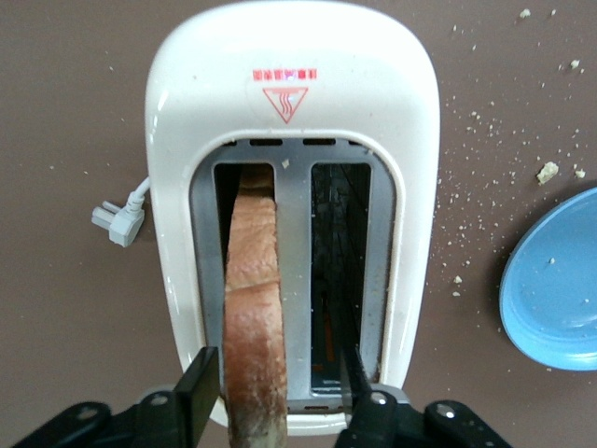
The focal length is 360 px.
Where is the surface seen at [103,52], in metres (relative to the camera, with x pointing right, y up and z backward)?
(-0.153, 0.135, -0.276)

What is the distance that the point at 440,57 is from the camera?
27.8 centimetres

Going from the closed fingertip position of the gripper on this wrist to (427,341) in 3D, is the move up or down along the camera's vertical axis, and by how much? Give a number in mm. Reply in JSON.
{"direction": "down", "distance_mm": 56}

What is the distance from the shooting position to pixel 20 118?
29.4cm

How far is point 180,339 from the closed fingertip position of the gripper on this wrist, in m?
0.055

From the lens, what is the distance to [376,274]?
0.556ft

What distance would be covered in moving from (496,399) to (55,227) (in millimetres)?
496

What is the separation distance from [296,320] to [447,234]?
20.9 cm

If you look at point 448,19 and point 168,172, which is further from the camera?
point 448,19

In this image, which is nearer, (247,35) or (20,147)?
(247,35)

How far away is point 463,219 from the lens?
327mm

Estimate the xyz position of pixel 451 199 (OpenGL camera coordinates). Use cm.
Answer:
(13.3, 2.6, -32.0)

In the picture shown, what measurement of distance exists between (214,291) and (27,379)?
1.199 ft

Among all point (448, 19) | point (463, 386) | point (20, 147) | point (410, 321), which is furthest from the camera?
point (463, 386)

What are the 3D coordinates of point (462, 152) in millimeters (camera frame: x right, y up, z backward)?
(136, 64, -305)

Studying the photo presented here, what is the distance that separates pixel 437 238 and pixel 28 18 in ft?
1.231

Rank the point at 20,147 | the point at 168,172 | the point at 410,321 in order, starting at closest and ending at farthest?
the point at 168,172 → the point at 410,321 → the point at 20,147

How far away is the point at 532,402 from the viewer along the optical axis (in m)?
0.411

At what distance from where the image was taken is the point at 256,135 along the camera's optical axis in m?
0.143

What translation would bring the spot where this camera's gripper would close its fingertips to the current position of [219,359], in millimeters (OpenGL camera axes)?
(-31, -4, -17)

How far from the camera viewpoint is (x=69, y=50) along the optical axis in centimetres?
27.6

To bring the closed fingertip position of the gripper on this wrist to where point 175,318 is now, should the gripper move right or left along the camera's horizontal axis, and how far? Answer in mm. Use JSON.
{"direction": "left", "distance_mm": 52}

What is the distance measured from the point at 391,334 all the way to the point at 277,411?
0.087 m

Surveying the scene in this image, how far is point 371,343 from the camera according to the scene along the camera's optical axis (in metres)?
0.183

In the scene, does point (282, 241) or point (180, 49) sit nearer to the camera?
point (180, 49)

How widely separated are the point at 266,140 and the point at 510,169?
0.254 m

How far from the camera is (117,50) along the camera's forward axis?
0.275 meters
